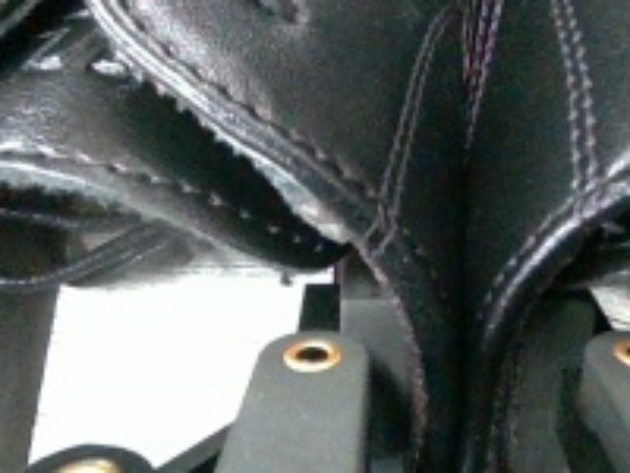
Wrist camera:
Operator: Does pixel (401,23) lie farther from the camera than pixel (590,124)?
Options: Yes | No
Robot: Yes
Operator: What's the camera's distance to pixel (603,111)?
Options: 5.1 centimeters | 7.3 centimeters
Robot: 7.3 centimeters
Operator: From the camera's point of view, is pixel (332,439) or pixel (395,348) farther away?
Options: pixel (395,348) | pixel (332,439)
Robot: pixel (395,348)
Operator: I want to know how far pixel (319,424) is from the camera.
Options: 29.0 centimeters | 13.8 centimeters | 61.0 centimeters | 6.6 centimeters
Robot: 6.6 centimeters
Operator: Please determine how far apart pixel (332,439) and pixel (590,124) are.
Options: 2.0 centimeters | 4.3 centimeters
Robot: 4.3 centimeters
